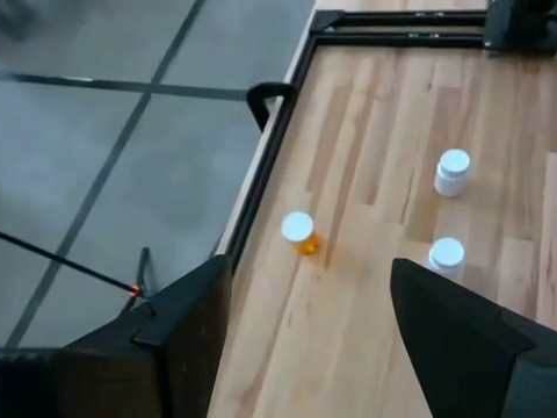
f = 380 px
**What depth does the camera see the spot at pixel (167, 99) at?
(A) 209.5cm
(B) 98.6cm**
(A) 209.5cm

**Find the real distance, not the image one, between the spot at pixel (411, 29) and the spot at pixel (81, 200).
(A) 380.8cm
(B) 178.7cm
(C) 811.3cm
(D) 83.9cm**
(B) 178.7cm

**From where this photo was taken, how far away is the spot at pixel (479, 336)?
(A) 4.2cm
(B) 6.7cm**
(B) 6.7cm

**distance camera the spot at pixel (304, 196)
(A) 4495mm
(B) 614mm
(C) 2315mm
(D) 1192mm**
(B) 614mm

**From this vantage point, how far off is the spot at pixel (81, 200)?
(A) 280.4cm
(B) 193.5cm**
(B) 193.5cm

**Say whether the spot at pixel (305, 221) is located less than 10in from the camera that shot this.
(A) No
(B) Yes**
(A) No

